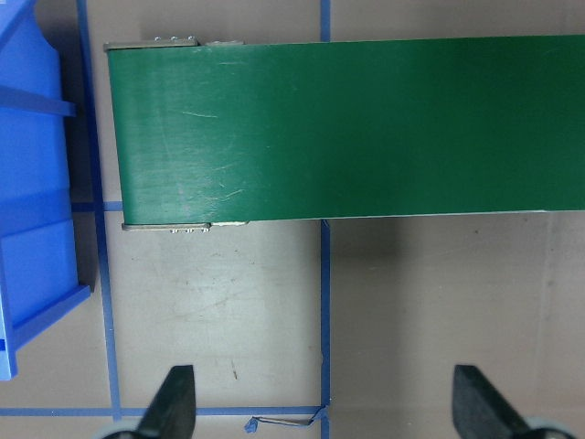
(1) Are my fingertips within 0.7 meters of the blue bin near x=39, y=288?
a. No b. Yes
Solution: b
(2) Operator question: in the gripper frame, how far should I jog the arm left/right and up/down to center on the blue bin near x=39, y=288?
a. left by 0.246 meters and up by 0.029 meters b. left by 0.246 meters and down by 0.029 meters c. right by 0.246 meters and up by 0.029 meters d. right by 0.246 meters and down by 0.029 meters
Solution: b
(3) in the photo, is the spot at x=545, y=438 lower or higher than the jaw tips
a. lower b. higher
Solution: a
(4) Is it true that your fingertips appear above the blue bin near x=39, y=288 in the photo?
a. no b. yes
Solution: a
